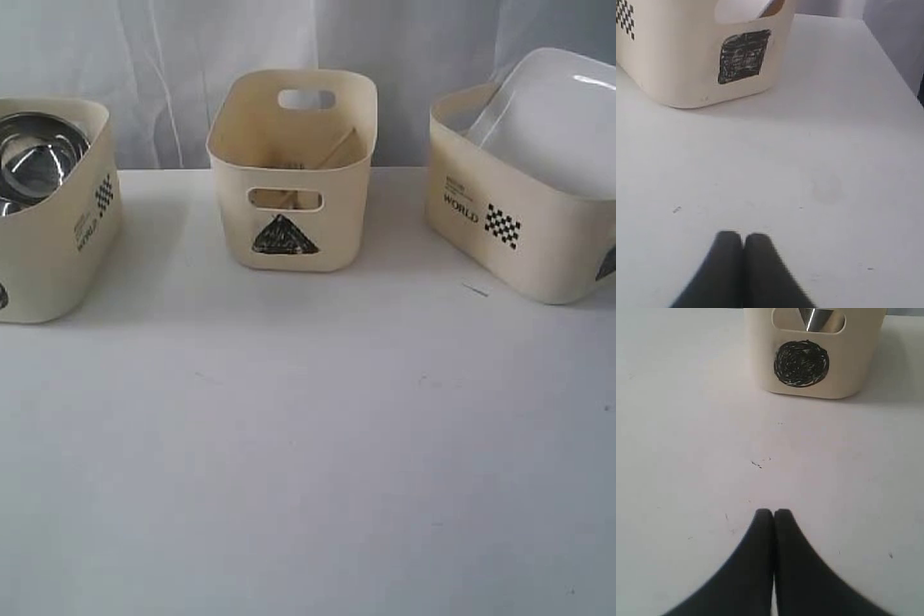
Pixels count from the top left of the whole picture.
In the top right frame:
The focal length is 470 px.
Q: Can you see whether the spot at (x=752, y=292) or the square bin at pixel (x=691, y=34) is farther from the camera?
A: The square bin at pixel (x=691, y=34).
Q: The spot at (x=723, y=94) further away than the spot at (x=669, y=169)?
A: Yes.
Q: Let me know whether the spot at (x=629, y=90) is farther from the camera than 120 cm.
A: No.
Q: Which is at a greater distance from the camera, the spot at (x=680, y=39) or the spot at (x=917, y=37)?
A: The spot at (x=917, y=37).
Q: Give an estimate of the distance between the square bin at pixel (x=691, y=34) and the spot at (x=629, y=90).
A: 11.9 cm.
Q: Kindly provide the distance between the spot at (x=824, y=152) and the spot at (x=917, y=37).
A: 50.4 cm.
